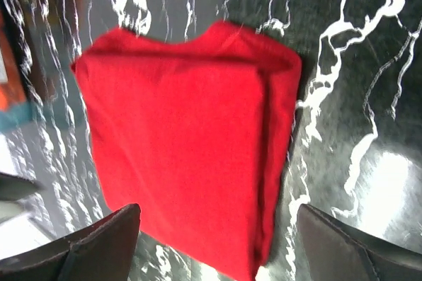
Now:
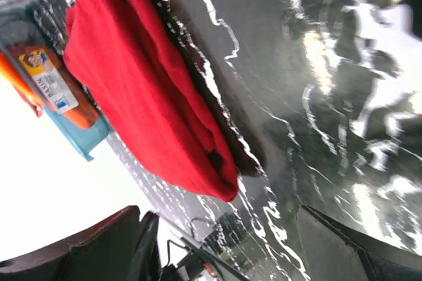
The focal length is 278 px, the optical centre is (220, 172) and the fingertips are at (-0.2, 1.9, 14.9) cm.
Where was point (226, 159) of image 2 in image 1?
[263, 256]
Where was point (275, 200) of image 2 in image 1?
out of view
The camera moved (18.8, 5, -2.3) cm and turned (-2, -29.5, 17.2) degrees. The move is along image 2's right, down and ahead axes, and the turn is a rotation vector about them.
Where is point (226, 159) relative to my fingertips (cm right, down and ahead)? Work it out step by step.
Match in image 1: (263, 256)
Lens distortion: small
Without the rotation = (263, 256) rotated by (2, 29.5, -17.2) degrees = (467, 221)
Shift in x = 467 - 226 = 241 px
Pixels from centre = 467 - 220 = 247 px
Depth = (focal length × move right - pixels from centre × move ahead) / shift = (278 × 18.8 - 247 × (-2.3)) / 241 = (5226.4 - (-568.1)) / 241 = 5794.5 / 241 = 24.0 cm
Right of the camera = (x - centre x) × depth / focal length = (226 - 220) × 24.0 / 278 = 0.5 cm
Down from the camera = (y - centre y) × depth / focal length = (159 - 172) × 24.0 / 278 = -1.1 cm
From the fingertips = (right, down, depth) - fingertips = (0.5, -1.1, 24.0) - (-0.2, 1.9, 14.9) = (0.7, -3.0, 9.1) cm
Between the fingers? no
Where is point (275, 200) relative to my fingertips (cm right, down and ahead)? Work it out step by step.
Match in image 1: out of view, so can't triangulate
Depth ≈ 23.8 cm
Right of the camera = (x - centre x) × depth / focal length = (275 - 220) × 23.8 / 278 = 4.7 cm
Down from the camera = (y - centre y) × depth / focal length = (200 - 172) × 23.8 / 278 = 2.4 cm
From the fingertips = (right, down, depth) - fingertips = (4.7, 2.4, 23.8) - (-0.2, 1.9, 14.9) = (4.9, 0.5, 8.9) cm
Between the fingers? no
